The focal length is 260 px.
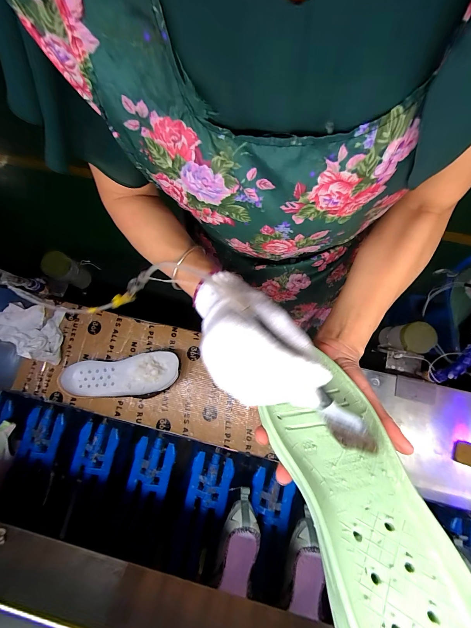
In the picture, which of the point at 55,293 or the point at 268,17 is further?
the point at 55,293

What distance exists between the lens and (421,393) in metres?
0.579

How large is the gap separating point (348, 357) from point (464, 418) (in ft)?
1.645

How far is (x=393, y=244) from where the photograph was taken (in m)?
0.321

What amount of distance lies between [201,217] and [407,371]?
0.639m

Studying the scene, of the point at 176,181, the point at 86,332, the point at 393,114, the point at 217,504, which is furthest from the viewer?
the point at 86,332

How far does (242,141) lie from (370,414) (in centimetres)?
25.4

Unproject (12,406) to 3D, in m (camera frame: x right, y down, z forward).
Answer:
(-0.535, 0.222, 0.634)

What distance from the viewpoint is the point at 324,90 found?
152mm

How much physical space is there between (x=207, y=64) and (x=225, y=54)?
0.011 metres

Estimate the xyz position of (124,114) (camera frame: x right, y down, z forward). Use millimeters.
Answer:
(-74, -133, 177)

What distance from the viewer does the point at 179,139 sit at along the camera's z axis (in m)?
0.184

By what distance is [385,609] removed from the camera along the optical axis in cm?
16.3

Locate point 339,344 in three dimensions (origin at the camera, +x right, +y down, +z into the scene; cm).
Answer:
(12.2, 3.6, 31.2)

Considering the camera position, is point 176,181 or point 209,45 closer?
point 209,45

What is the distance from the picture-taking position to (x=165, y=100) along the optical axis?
0.166 meters

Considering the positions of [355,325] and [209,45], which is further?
[355,325]

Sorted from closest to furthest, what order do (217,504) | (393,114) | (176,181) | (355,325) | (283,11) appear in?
(283,11) → (393,114) → (176,181) → (355,325) → (217,504)

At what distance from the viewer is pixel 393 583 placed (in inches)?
6.77

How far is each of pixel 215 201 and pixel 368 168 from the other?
11.5cm

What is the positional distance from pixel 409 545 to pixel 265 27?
33.3cm

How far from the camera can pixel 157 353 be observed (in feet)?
1.957

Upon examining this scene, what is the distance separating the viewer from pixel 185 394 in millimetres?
602
